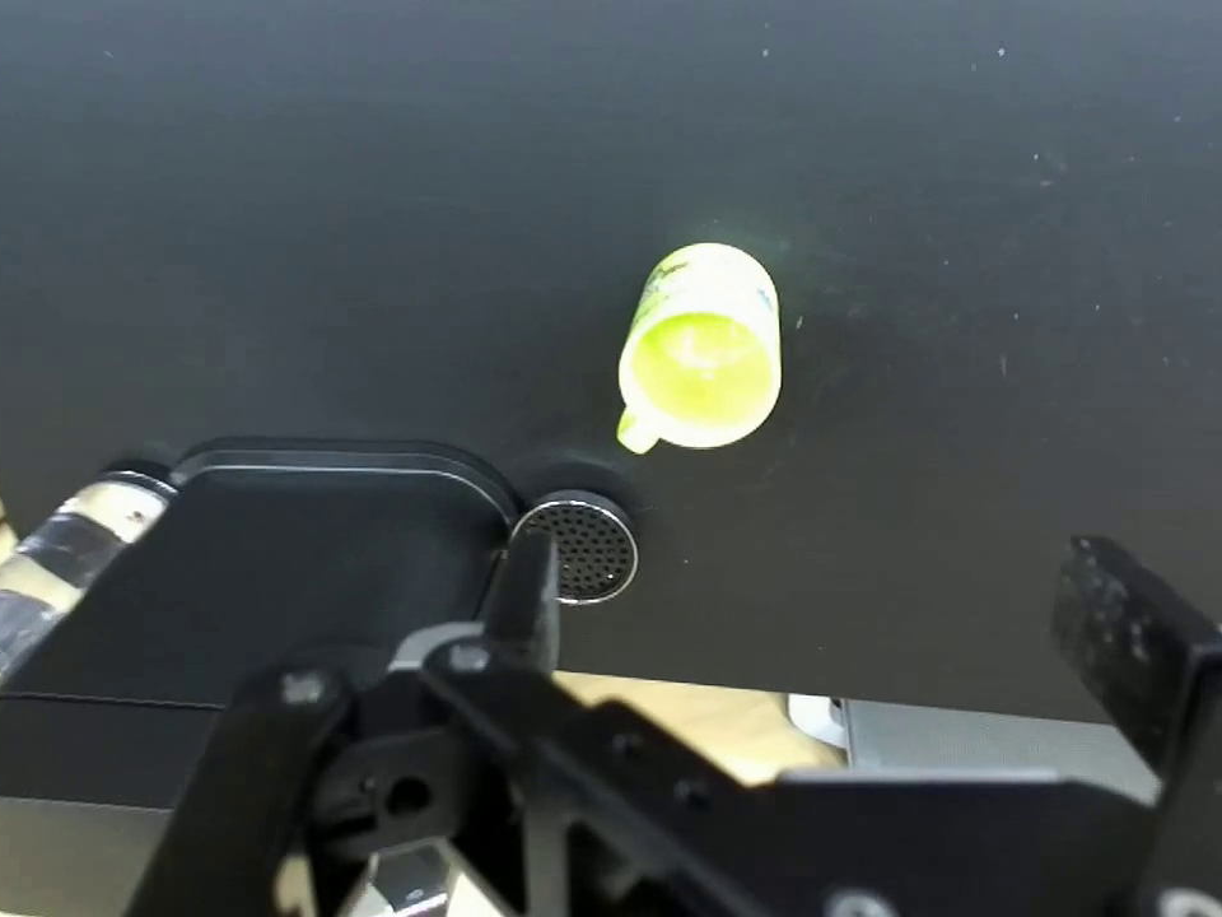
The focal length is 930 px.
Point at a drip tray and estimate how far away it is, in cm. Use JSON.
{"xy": [593, 547], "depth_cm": 66.3}
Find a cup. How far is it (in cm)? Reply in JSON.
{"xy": [702, 347], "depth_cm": 53.6}
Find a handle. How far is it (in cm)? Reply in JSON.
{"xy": [637, 434], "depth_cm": 54.4}
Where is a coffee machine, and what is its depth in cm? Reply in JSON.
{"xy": [264, 585], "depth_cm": 56.3}
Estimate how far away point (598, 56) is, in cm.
51.1
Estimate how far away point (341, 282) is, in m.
0.604
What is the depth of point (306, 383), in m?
0.650
